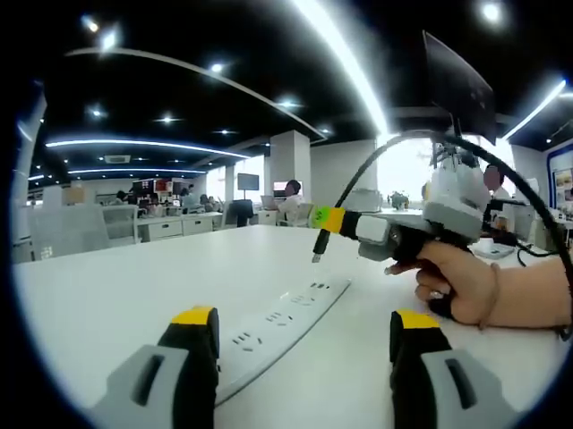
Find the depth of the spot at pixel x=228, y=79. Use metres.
1.950m
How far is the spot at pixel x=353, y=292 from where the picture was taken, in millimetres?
214mm
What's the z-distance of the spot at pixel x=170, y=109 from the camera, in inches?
101.8in
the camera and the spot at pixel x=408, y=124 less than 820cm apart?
yes
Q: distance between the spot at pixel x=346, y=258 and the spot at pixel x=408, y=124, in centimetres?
470.8cm
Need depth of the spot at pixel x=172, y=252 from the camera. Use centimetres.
38.9cm
